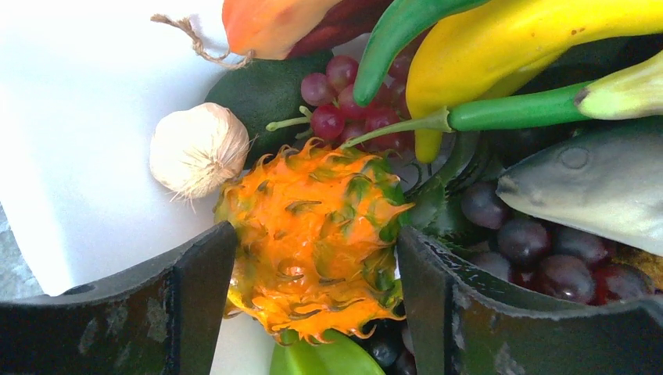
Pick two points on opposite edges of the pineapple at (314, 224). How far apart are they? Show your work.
True size ~ 7.9 cm
Endpoints: (306, 143), (326, 329)
Apparent size = sqrt((326 - 306)**2 + (329 - 143)**2) = 187 px
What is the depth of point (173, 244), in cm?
16.4
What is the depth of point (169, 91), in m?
0.182
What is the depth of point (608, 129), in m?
0.123
